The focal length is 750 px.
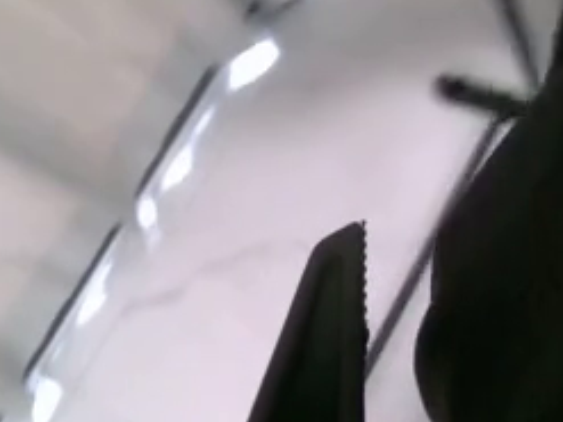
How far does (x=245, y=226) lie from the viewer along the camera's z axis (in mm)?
1411

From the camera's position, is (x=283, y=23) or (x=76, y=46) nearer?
(x=76, y=46)

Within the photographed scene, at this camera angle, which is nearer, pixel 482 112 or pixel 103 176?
pixel 482 112

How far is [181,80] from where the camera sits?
5.031ft

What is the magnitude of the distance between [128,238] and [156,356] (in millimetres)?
261

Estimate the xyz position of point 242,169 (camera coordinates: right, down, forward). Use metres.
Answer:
(-0.071, -0.077, 1.470)

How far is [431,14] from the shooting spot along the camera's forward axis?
1.40 metres

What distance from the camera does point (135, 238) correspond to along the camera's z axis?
1.51 metres

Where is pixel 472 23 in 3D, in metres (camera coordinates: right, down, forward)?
(0.348, -0.335, 1.343)

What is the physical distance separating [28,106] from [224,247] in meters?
0.42

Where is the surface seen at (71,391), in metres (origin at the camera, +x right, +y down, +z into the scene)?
(-0.405, 0.353, 1.451)

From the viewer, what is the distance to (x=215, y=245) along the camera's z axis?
1.43 meters

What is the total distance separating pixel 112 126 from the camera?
145.5 centimetres

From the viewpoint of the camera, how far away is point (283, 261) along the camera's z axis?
4.388 ft

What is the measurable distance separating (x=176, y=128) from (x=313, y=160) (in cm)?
32.7

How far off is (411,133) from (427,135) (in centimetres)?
3.1

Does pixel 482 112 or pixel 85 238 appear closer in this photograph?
pixel 482 112

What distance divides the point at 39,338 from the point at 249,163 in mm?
545

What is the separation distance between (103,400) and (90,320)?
174 millimetres

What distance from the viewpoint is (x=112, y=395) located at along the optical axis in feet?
4.59

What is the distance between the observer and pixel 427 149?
1291 mm
